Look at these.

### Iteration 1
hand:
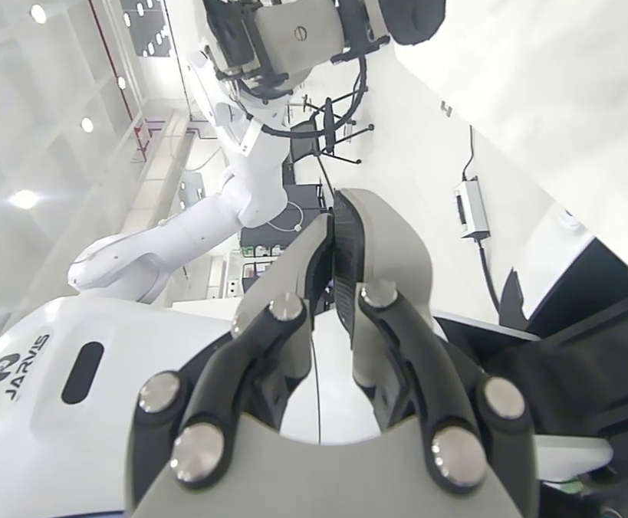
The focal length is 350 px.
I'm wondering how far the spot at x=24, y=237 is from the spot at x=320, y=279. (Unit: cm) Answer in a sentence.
The actual distance between the spot at x=320, y=279 and the spot at x=24, y=237 is close to 591.0 cm.
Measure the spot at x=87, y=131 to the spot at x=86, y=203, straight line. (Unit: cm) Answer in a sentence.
The straight-line distance between the spot at x=87, y=131 and the spot at x=86, y=203 is 114.5 cm.
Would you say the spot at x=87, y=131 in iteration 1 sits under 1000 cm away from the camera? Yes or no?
Yes.

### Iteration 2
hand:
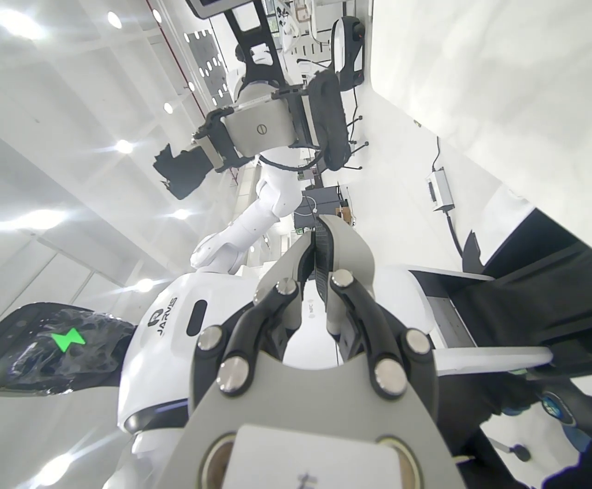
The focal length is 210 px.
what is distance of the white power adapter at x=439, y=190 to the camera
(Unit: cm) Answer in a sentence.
The image puts the white power adapter at x=439, y=190 at a depth of 137.4 cm.
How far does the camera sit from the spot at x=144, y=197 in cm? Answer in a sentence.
Judging by eye, the spot at x=144, y=197 is 433.2 cm from the camera.
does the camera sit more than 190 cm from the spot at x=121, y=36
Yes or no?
Yes.
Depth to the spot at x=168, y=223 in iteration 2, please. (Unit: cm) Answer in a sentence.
Measured from the camera, the spot at x=168, y=223 in iteration 2 is 475.2 cm away.
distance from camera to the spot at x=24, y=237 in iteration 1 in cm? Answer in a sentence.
From where the picture was taken, the spot at x=24, y=237 in iteration 1 is about 466.5 cm away.

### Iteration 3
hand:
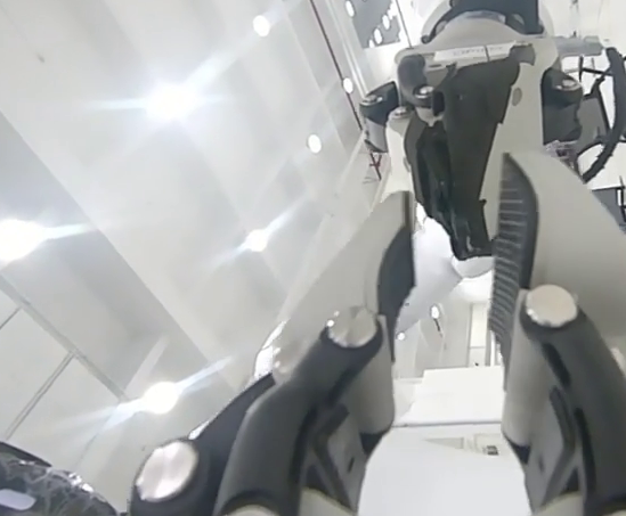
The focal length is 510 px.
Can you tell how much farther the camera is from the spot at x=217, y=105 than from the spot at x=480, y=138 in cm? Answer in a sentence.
With the spot at x=480, y=138 set to zero depth, the spot at x=217, y=105 sits at 553.3 cm.

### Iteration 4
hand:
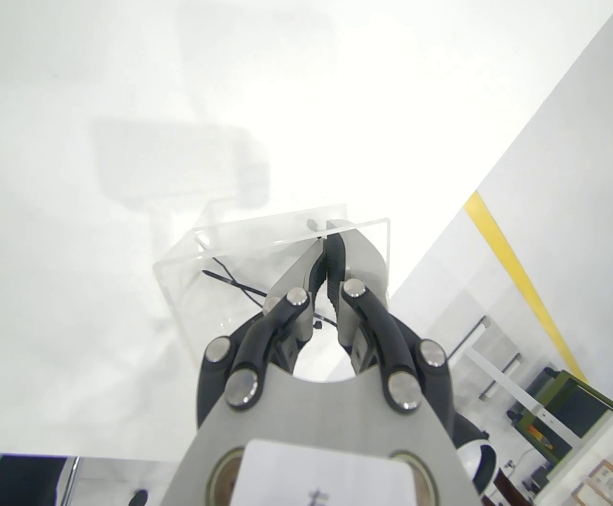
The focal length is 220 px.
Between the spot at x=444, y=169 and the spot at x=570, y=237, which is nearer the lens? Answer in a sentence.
Between the spot at x=444, y=169 and the spot at x=570, y=237, the nearer to the camera turns out to be the spot at x=444, y=169.

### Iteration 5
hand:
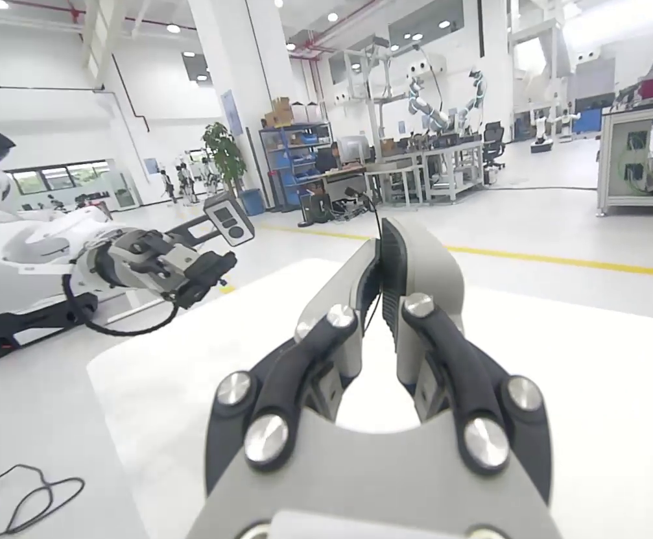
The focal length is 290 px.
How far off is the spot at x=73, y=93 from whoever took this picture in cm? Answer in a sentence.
Relative to the camera, the spot at x=73, y=93 sits at a depth of 667.7 cm.
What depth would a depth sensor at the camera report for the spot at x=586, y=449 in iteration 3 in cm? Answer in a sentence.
The estimated depth of the spot at x=586, y=449 in iteration 3 from the camera is 6.6 cm.
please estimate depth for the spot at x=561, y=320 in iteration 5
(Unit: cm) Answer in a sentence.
Judging by eye, the spot at x=561, y=320 in iteration 5 is 44.7 cm from the camera.

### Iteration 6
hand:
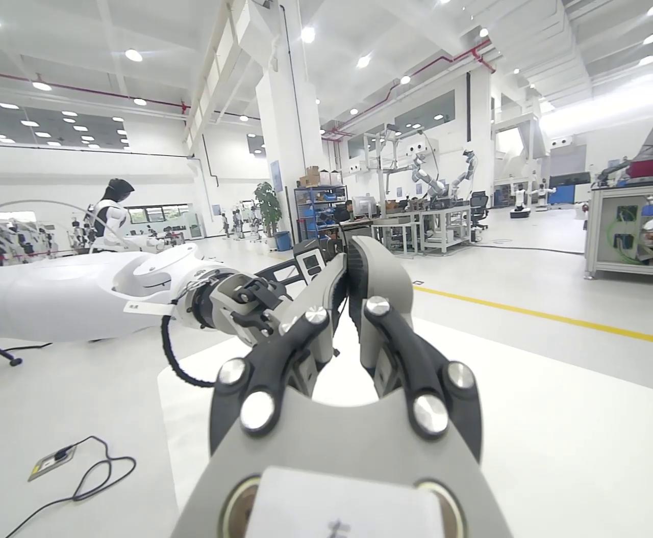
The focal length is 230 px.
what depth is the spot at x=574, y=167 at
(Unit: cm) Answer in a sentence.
The image puts the spot at x=574, y=167 at a depth of 575.7 cm.
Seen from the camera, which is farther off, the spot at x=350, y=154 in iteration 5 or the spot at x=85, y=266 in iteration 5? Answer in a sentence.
Of the spot at x=350, y=154 in iteration 5 and the spot at x=85, y=266 in iteration 5, the one farther from the camera is the spot at x=350, y=154 in iteration 5.
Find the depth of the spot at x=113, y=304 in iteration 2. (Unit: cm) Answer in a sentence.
From where the picture was taken, the spot at x=113, y=304 in iteration 2 is about 381.9 cm away.
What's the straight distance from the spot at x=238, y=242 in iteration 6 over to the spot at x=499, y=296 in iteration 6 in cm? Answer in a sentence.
Measured point to point, the spot at x=238, y=242 in iteration 6 and the spot at x=499, y=296 in iteration 6 are 653.5 cm apart.
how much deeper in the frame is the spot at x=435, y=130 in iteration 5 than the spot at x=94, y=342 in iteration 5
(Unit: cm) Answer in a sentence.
The camera's distance to the spot at x=435, y=130 in iteration 5 is greater than its distance to the spot at x=94, y=342 in iteration 5 by 107.6 cm.
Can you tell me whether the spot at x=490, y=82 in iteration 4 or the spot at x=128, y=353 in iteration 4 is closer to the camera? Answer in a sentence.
Between the spot at x=490, y=82 in iteration 4 and the spot at x=128, y=353 in iteration 4, the one that comes first in depth is the spot at x=128, y=353 in iteration 4.
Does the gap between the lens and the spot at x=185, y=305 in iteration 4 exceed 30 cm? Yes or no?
No.
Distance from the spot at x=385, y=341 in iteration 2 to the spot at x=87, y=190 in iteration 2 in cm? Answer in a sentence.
A straight line from the spot at x=87, y=190 in iteration 2 to the spot at x=385, y=341 in iteration 2 would be 522.5 cm long.
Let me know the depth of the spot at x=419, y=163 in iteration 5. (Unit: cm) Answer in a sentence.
The distance between the lens and the spot at x=419, y=163 in iteration 5 is 389.5 cm.
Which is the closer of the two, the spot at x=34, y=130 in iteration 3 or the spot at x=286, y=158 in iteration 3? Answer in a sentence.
Of the spot at x=286, y=158 in iteration 3 and the spot at x=34, y=130 in iteration 3, the one nearer the lens is the spot at x=34, y=130 in iteration 3.
